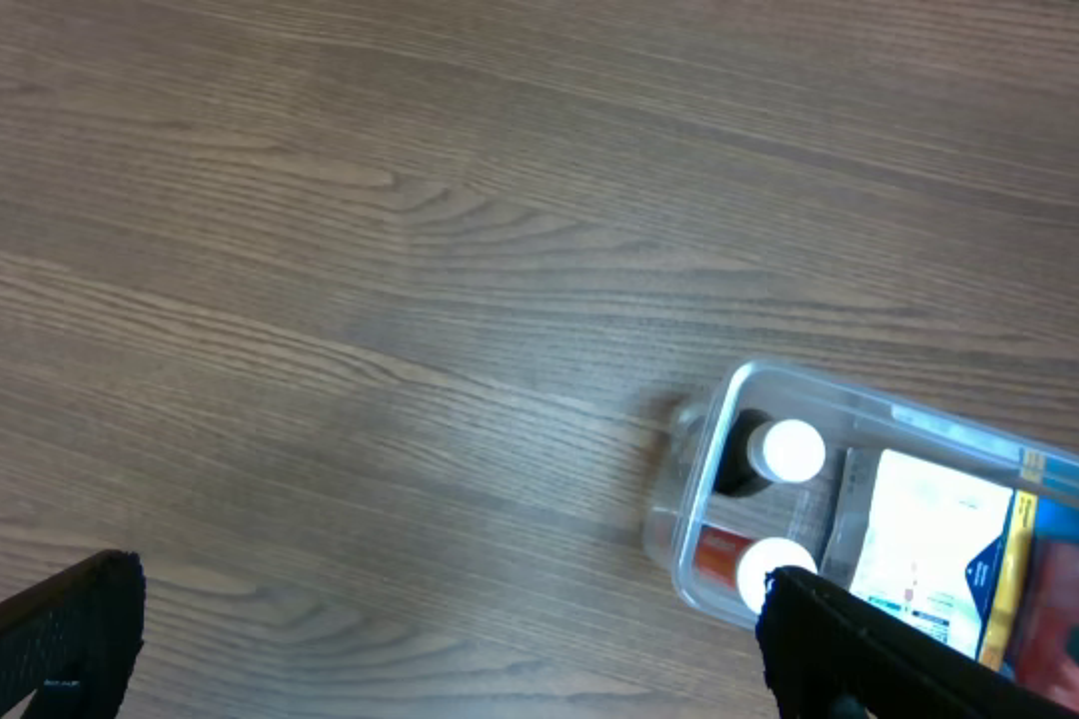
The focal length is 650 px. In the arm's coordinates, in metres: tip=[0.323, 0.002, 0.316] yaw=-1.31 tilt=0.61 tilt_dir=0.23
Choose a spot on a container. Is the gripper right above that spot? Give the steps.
Container: at (862, 418)
Spot straight below the gripper: (434, 488)
Offset right in the image ≈ 0.245 m
Offset up in the image ≈ 0.044 m
Image right, in the arm's axes = (cos(yaw), sin(yaw)) = (cos(-1.31), sin(-1.31)) = (0.258, -0.966)
Image up, in the arm's axes = (-sin(yaw), cos(yaw)) = (0.966, 0.258)
Move = offset right × image right + offset up × image up = 0.245 × (0.258, -0.966) + 0.044 × (0.966, 0.258) = (0.106, -0.225) m
Goal = tip + move = (0.323, 0.002) + (0.106, -0.225) = (0.429, -0.223) m
Length of the move = √(0.106² + (-0.225)²) = 0.249 m
Lined up (within 0.02 m)? 0.249 ≥ 0.02, so no
